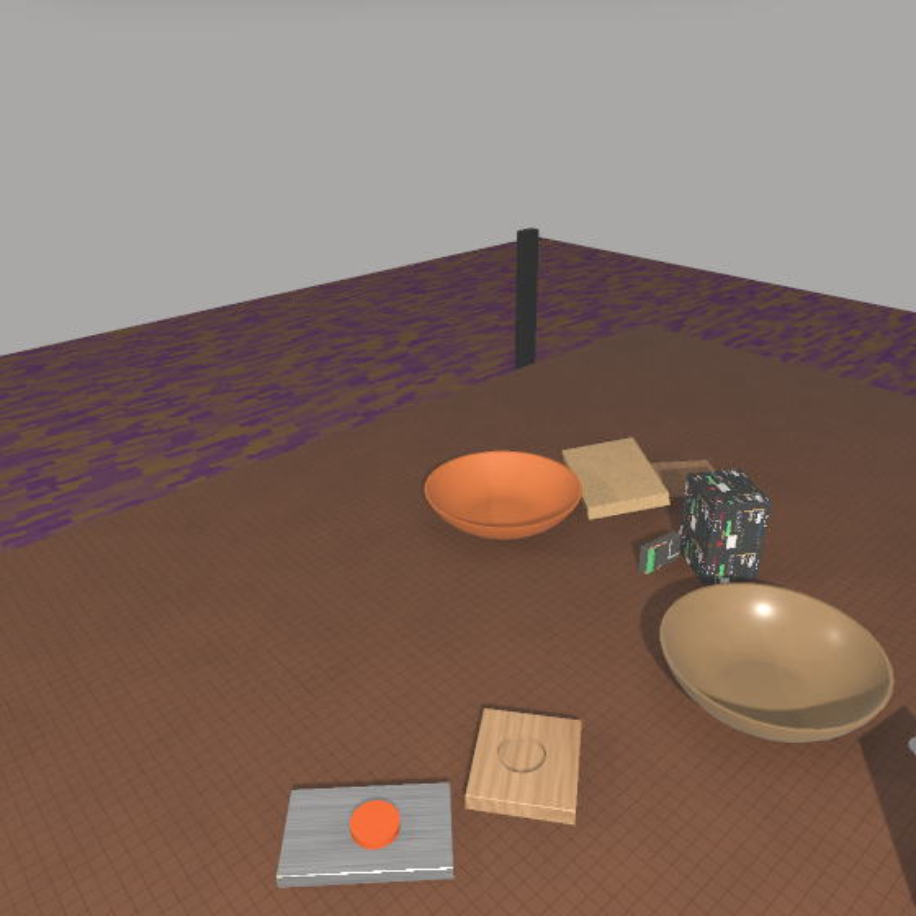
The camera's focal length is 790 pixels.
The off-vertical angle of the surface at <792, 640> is 49 deg.
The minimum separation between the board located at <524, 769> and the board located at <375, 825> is 1 centimetre.
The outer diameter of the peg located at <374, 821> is 4 centimetres.
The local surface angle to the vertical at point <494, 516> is 90 deg.
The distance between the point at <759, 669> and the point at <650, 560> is 17 centimetres.
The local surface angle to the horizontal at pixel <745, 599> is 62 deg.
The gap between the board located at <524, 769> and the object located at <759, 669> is 8 centimetres.
